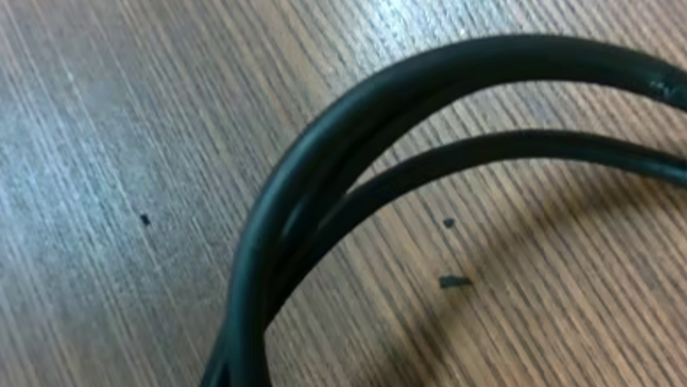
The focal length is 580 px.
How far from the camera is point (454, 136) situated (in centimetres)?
13.3

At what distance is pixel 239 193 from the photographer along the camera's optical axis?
0.479ft

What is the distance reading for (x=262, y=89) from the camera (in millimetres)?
150

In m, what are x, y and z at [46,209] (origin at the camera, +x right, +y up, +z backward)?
(-0.082, -0.005, -0.163)

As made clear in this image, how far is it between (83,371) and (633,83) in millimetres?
146

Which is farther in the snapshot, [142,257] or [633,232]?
[142,257]

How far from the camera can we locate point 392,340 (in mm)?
127

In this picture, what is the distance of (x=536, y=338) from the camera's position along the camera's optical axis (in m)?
0.119

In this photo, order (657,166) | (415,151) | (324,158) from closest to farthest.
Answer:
(324,158)
(657,166)
(415,151)

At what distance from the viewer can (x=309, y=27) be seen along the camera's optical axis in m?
0.150

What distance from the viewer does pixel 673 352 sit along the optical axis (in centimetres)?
11.0

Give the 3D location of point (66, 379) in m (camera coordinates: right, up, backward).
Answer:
(-0.073, -0.049, -0.150)

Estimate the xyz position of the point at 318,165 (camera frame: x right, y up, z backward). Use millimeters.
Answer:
(-4, 4, -91)

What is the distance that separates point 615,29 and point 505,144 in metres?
0.037

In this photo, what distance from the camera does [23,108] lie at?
172mm

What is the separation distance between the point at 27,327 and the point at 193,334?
51 mm

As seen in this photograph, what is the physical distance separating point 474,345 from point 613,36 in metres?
0.075

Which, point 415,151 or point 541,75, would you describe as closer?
point 541,75

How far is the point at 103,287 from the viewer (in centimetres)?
15.2

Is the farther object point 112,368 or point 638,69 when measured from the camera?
point 112,368

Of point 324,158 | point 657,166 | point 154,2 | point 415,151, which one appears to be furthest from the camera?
point 154,2

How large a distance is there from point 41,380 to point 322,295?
0.082 m

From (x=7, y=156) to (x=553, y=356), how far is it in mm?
158
